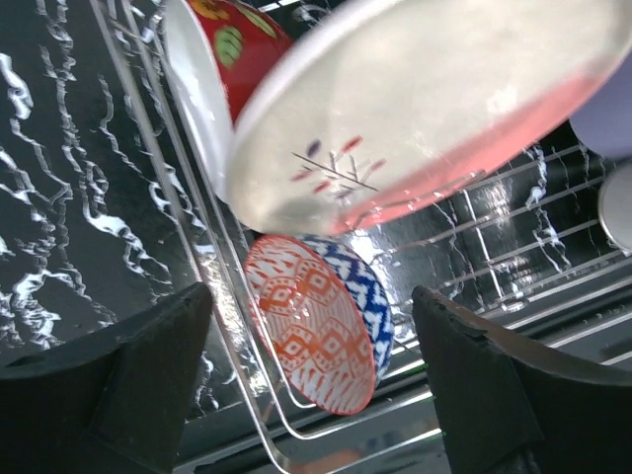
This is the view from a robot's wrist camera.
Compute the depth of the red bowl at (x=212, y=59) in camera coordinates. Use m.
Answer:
Maybe 0.176 m.
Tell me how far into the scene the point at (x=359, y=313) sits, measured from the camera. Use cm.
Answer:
Estimated at 19.1 cm.
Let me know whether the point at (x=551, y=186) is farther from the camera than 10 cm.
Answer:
Yes.
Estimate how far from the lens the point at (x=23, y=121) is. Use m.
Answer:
It's 0.299 m away.
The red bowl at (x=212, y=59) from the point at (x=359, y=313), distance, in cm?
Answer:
~13.9 cm
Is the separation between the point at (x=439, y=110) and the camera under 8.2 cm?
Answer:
No.
